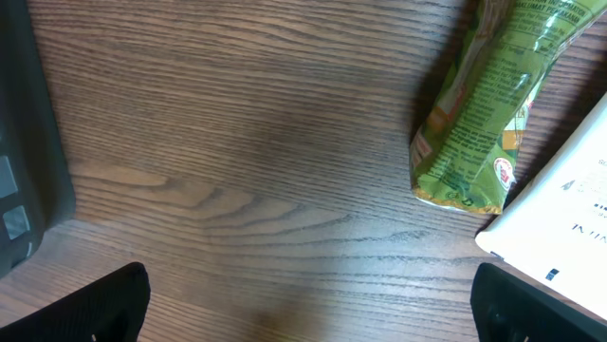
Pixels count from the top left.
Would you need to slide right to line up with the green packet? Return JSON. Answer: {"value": true}
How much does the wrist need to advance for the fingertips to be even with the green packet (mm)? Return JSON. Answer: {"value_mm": 38}
